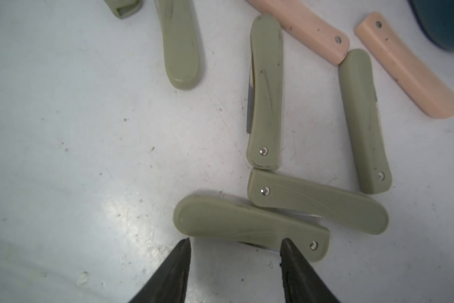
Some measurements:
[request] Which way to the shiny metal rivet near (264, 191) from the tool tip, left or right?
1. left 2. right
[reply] 2. right
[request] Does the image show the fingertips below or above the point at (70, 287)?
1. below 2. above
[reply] 2. above
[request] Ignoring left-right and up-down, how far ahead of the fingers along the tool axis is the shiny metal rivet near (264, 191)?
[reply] 0.024m
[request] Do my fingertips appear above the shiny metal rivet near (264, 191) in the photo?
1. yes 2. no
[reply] 2. no
